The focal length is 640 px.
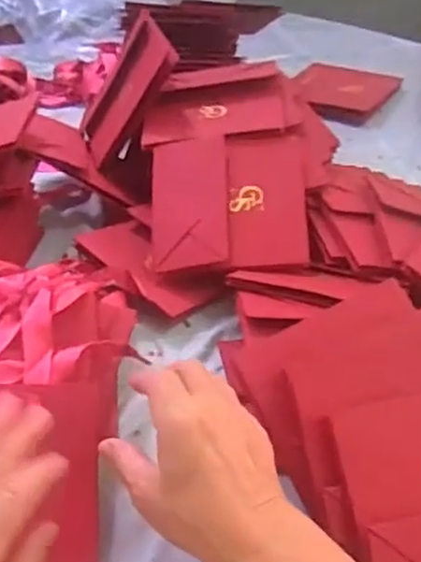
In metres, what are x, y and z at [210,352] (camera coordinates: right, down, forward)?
(-0.002, 0.064, 0.553)

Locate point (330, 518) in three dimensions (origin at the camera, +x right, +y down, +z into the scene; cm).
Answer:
(7.3, 14.8, 38.8)

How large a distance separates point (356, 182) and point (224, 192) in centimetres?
14.1

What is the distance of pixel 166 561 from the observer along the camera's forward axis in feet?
1.287

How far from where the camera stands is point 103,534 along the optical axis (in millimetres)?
403

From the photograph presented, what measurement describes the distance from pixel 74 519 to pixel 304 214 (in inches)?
13.74

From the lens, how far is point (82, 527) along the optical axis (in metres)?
0.392

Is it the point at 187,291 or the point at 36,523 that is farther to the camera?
the point at 187,291

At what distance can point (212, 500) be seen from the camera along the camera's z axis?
1.034ft

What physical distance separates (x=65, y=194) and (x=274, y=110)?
247mm

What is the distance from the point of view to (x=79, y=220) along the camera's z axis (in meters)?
0.722

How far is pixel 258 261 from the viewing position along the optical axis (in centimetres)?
59.2

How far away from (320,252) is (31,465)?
1.155ft

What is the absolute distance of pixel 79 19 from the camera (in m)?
1.151

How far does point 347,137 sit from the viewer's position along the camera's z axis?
0.908m

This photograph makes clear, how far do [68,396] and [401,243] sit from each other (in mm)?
334

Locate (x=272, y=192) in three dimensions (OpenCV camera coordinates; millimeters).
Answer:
(55, -79, 616)

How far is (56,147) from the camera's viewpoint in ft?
2.264

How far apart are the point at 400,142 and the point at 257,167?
330mm
